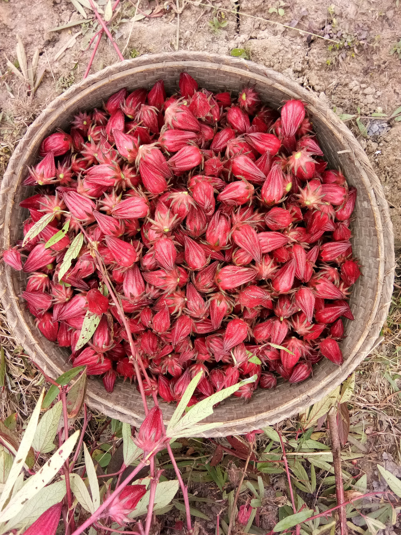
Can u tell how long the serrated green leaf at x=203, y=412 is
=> It measures roughly 10 cm.
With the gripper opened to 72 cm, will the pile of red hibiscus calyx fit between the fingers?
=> Yes
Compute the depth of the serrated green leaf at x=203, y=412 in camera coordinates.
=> It's 49 cm away.
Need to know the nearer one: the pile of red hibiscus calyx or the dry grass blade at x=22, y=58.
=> The pile of red hibiscus calyx is nearer the lens.
